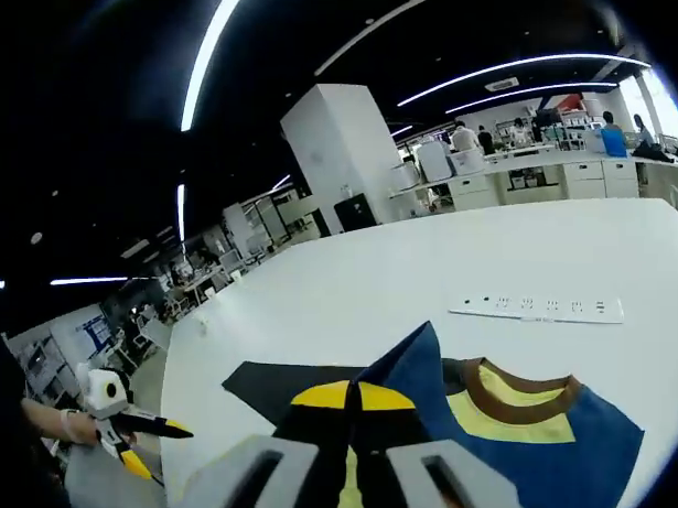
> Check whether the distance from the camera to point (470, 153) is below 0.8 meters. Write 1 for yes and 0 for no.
0
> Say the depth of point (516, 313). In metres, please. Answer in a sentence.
Point (516, 313) sits 0.25 meters from the camera.
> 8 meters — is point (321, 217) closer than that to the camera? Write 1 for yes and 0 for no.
1
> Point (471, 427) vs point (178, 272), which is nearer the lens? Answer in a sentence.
The nearer to the camera, of point (471, 427) and point (178, 272), is point (471, 427).
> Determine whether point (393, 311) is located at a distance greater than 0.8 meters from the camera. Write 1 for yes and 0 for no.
0
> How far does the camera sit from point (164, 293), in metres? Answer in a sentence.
The scene depth at point (164, 293) is 4.67 meters.
